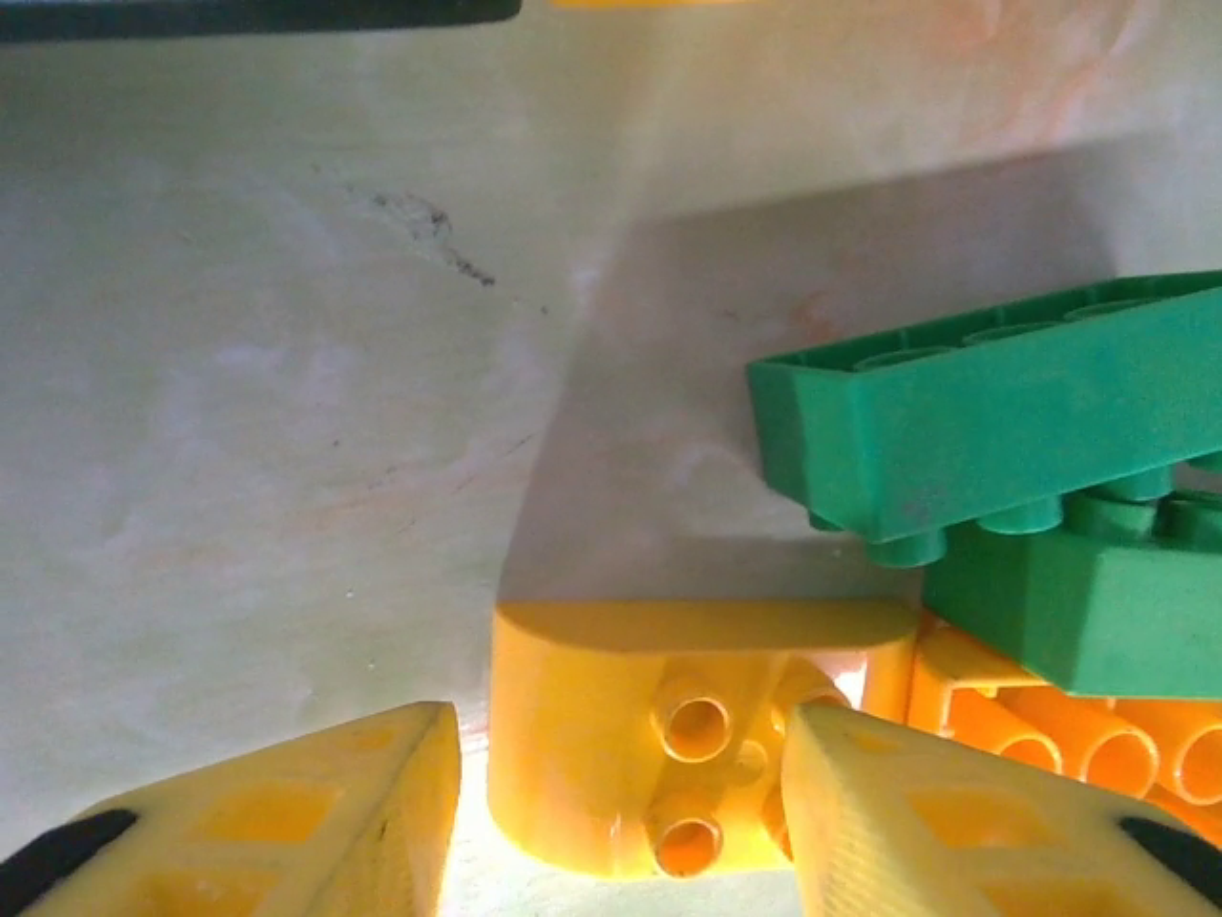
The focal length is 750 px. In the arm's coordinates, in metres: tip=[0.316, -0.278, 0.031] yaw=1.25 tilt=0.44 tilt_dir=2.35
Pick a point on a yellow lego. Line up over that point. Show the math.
Yellow lego: at (638, 715)
Spot straight below the gripper: (619, 692)
Gap right in the image ≈ 0.003 m
Gap up in the image ≈ -0.001 m
Image right, in the arm's axes = (cos(yaw), sin(yaw)) = (cos(1.25), sin(1.25)) = (0.315, 0.949)
Image up, in the arm's axes = (-sin(yaw), cos(yaw)) = (-0.949, 0.315)
Move = gap right × image right + gap up × image up = 0.003 × (0.315, 0.949) + (-0.001) × (-0.949, 0.315) = (0.002, 0.003) m
New position = tip + move = (0.316, -0.278) + (0.002, 0.003) = (0.318, -0.275) m
Length of the move = √(0.002² + 0.003²) = 0.004 m
Lined up to begin with (within 0.02 m)? 0.004 < 0.02, so yes
